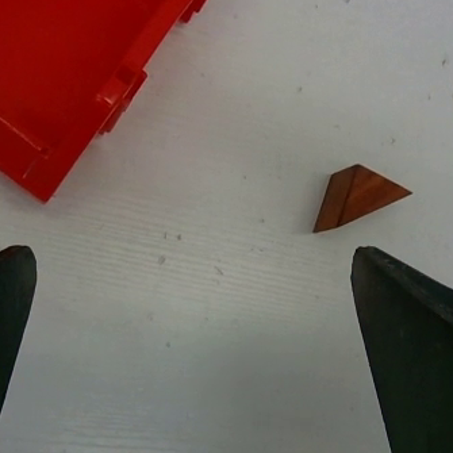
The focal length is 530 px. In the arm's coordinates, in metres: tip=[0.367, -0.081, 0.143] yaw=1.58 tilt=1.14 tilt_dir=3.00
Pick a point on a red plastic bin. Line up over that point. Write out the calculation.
Red plastic bin: pixel (34, 4)
Where the gripper would land: (116, 312)
Offset right in the image ≈ -0.055 m
Offset up in the image ≈ 0.165 m
Image right, in the arm's axes = (cos(yaw), sin(yaw)) = (cos(1.58), sin(1.58)) = (-0.009, 1.000)
Image up, in the arm's axes = (-sin(yaw), cos(yaw)) = (-1.000, -0.009)
Move = offset right × image right + offset up × image up = -0.055 × (-0.009, 1.000) + 0.165 × (-1.000, -0.009) = (-0.165, -0.056) m
Target = tip + move = (0.367, -0.081) + (-0.165, -0.056) = (0.202, -0.137) m
Distance to move = √((-0.165)² + (-0.056)²) = 0.174 m
Lined up already (within 0.02 m)? 0.174 ≥ 0.02, so no
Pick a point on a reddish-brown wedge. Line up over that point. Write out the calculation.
Reddish-brown wedge: pixel (357, 198)
Where the gripper would land: (116, 312)
Offset right in the image ≈ 0.132 m
Offset up in the image ≈ 0.066 m
Image right, in the arm's axes = (cos(yaw), sin(yaw)) = (cos(1.58), sin(1.58)) = (-0.009, 1.000)
Image up, in the arm's axes = (-sin(yaw), cos(yaw)) = (-1.000, -0.009)
Move = offset right × image right + offset up × image up = 0.132 × (-0.009, 1.000) + 0.066 × (-1.000, -0.009) = (-0.067, 0.131) m
Target = tip + move = (0.367, -0.081) + (-0.067, 0.131) = (0.300, 0.050) m
Distance to move = √((-0.067)² + 0.131²) = 0.147 m
Lined up already (within 0.02 m)? 0.147 ≥ 0.02, so no
